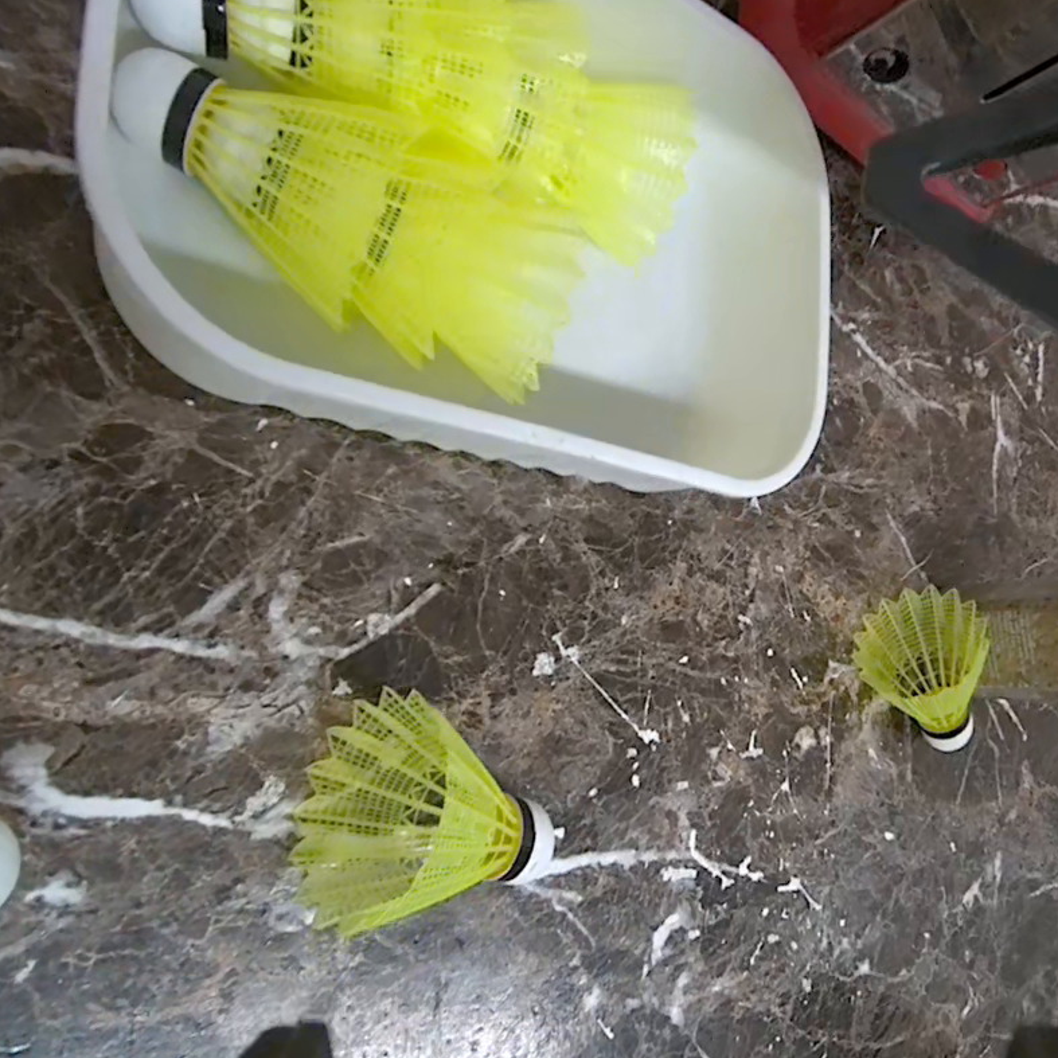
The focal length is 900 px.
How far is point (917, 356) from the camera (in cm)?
50.4
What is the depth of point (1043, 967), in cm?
53.8
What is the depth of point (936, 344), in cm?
51.7
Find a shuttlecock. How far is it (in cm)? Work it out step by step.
Position in the image: (924, 637)
Edges: (878, 605), (972, 693)
Span in the image = √((972 - 878)² + (693 - 605)²) = 129 px
Physical span ≈ 6.1 cm
Distance = focal length · physical span / span in the image = 900 · 6.1 / 129 = 42.6 cm
